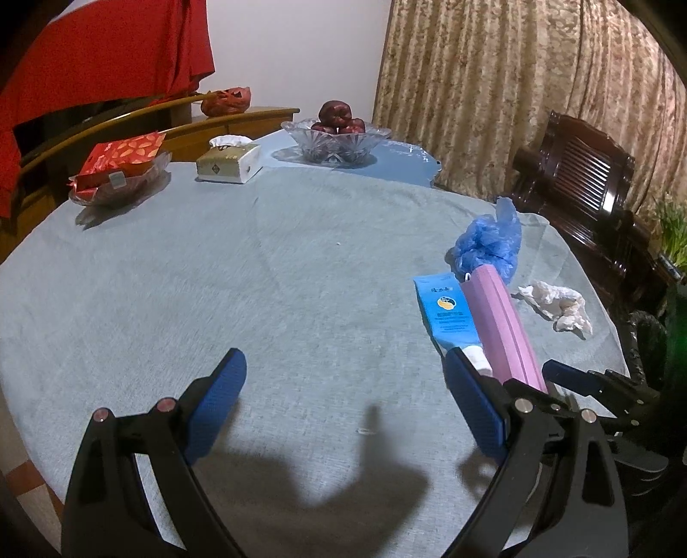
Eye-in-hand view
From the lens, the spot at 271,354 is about 191 millimeters away.
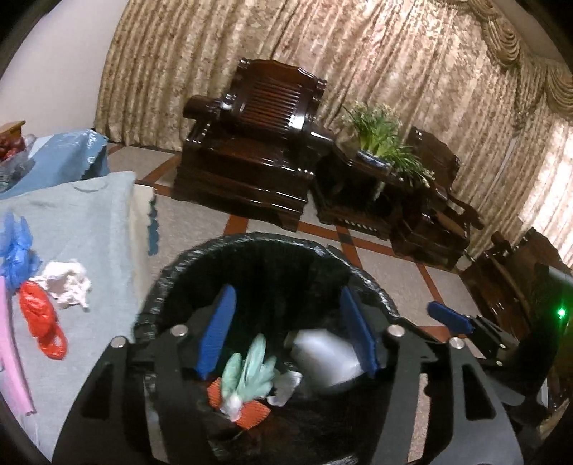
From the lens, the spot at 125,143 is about 1632 millimeters away.
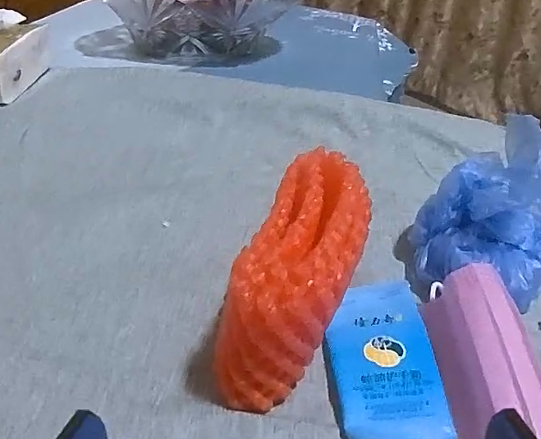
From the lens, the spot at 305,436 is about 179 millimeters away.
